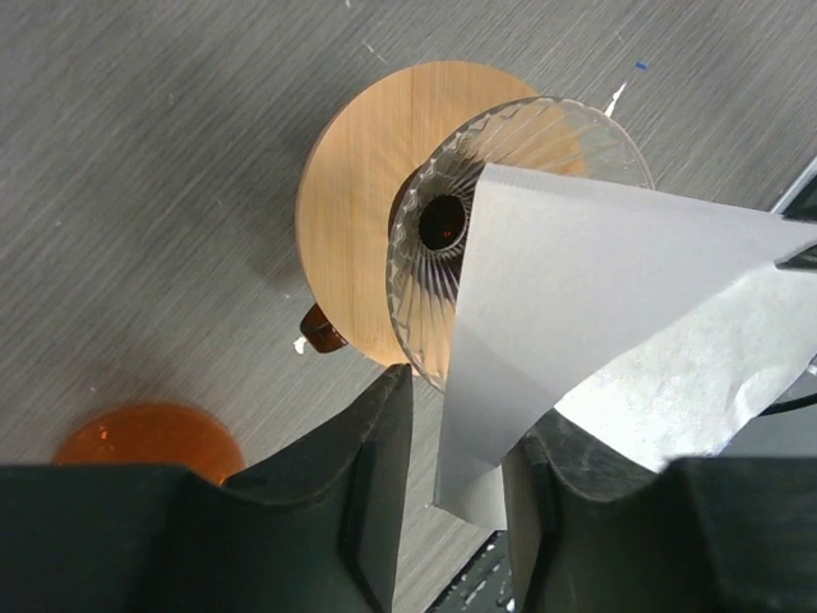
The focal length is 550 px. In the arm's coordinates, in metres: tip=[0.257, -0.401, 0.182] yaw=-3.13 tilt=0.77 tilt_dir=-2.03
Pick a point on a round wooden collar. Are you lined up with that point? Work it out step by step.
Round wooden collar: pixel (381, 137)
Going straight down, the gripper lands at: (384, 324)
Offset right in the image ≈ 0.000 m
Offset up in the image ≈ 0.067 m
Image right, in the arm's axes = (cos(yaw), sin(yaw)) = (cos(-3.13), sin(-3.13)) = (-1.000, -0.012)
Image up, in the arm's axes = (-sin(yaw), cos(yaw)) = (0.012, -1.000)
Move = offset right × image right + offset up × image up = 0.000 × (-1.000, -0.012) + 0.067 × (0.012, -1.000) = (0.001, -0.067) m
Goal = tip + move = (0.257, -0.401) + (0.001, -0.067) = (0.258, -0.468) m
Length of the move = √(0.001² + (-0.067)²) = 0.067 m
Lined up (within 0.02 m)? 0.067 ≥ 0.02, so no
